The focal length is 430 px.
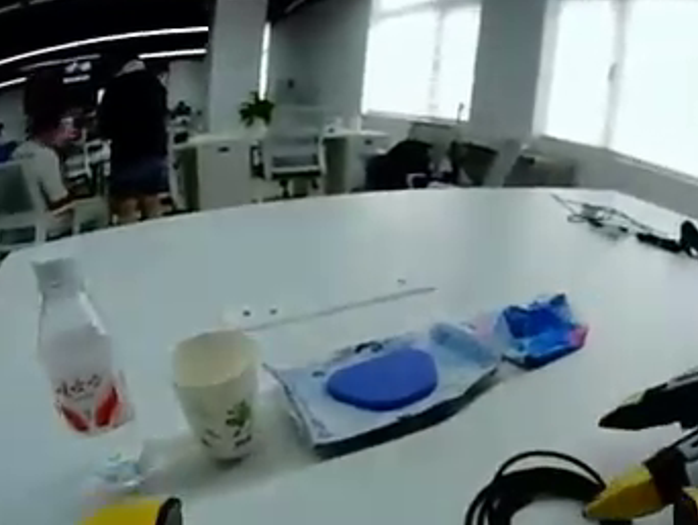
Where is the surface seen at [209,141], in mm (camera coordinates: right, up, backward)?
(-1014, 873, -2917)

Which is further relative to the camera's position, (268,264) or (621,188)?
(621,188)

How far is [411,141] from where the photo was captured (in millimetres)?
2732

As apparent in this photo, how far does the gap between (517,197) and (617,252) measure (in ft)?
1.666

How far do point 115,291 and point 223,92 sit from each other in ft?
17.534

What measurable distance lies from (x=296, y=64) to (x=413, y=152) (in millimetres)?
3995

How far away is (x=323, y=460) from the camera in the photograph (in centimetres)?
30.5

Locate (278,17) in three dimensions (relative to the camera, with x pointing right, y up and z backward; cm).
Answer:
(-122.5, 386.1, -598.5)

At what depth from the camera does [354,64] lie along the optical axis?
4635 millimetres

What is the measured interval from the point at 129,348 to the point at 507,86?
3.093 metres

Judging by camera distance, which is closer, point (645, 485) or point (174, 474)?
point (645, 485)

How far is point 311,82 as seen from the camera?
5.556 m

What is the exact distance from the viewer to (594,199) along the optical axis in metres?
1.465

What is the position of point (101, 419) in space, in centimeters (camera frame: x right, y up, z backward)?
(-16.7, -9.4, -23.7)

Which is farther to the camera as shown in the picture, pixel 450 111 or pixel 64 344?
pixel 450 111

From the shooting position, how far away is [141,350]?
0.445 meters

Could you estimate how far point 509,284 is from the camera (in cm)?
62.8

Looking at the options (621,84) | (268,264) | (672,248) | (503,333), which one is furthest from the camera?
(621,84)

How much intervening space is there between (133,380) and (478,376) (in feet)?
1.134

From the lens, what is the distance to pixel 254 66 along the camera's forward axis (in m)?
5.316

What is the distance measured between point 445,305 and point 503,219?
537 millimetres

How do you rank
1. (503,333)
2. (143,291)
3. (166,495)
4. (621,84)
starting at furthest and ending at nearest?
1. (621,84)
2. (143,291)
3. (503,333)
4. (166,495)

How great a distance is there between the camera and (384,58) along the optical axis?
417.7 centimetres
